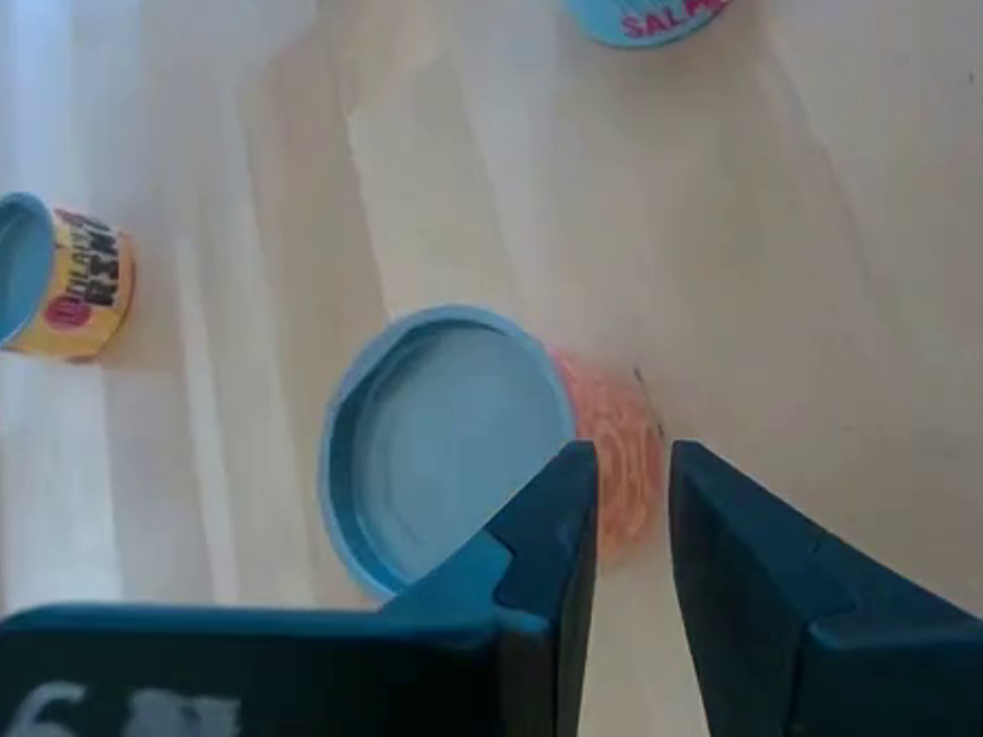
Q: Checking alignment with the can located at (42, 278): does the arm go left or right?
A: left
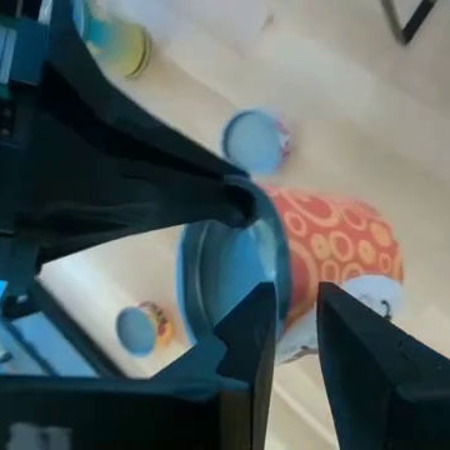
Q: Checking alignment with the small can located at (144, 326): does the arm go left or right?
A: left
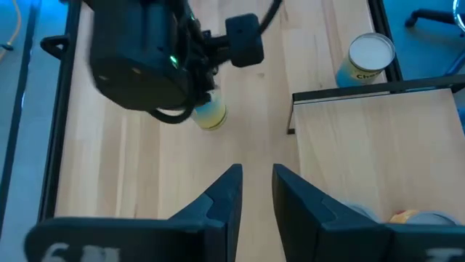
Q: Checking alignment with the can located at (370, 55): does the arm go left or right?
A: right
